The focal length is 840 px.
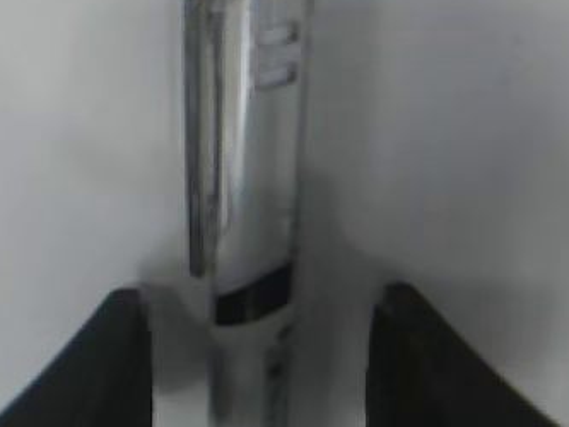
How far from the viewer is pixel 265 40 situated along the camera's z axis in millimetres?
97

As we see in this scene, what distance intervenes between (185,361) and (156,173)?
30 millimetres

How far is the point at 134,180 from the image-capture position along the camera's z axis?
0.378 feet

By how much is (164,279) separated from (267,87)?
0.036 m

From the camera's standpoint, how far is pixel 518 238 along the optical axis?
11.6 cm

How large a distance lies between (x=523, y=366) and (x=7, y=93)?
8.2 centimetres

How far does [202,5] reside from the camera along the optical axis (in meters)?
0.099

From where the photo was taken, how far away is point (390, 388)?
0.345 feet

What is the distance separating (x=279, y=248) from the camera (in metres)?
0.109

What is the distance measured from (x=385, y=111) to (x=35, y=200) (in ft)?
0.164

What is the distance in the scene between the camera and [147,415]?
115 millimetres

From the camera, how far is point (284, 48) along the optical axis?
98 mm

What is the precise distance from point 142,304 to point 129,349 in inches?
0.43

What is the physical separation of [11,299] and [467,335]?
6.6 cm

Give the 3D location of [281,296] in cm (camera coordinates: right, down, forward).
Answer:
(0.0, 1.1, 11.2)

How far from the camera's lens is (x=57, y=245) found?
0.120 metres

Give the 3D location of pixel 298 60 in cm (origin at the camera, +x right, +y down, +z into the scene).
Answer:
(0.2, -1.8, 10.0)

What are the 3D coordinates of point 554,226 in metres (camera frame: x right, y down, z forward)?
(0.036, 0.002, 0.115)
